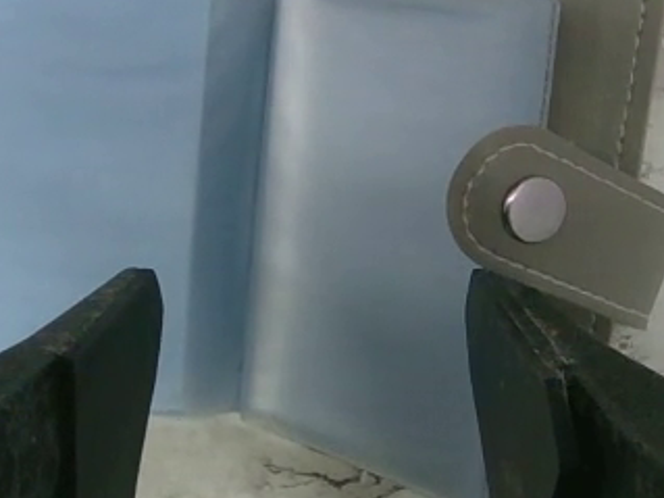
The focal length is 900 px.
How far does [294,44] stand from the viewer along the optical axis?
17.4 centimetres

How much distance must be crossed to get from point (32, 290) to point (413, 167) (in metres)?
0.087

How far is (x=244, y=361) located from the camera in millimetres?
198

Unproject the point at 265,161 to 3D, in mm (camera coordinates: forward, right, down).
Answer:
(185, -14, -18)

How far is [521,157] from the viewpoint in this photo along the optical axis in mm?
129

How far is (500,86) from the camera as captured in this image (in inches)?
6.20

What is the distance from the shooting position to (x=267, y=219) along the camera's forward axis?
18.6cm

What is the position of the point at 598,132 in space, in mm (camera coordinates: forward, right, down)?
(177, 53, -23)

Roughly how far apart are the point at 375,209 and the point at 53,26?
7.3 cm

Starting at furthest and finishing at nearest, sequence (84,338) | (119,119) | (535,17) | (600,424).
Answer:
(119,119) → (535,17) → (84,338) → (600,424)

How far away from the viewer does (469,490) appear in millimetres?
183

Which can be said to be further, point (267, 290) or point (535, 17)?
point (267, 290)

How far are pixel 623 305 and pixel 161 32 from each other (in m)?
0.100

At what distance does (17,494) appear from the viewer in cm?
8.6

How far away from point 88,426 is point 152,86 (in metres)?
0.089

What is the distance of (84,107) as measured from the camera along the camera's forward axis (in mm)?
181

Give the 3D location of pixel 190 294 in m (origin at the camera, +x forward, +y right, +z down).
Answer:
(0.191, -0.030, 0.009)

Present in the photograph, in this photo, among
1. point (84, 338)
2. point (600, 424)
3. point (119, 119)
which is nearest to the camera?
point (600, 424)

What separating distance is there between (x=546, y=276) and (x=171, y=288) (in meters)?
0.087

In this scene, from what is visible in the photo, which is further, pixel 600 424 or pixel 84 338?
pixel 84 338

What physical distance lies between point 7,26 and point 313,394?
97 millimetres

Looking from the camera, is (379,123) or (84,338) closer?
(84,338)

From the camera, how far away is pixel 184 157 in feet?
0.608
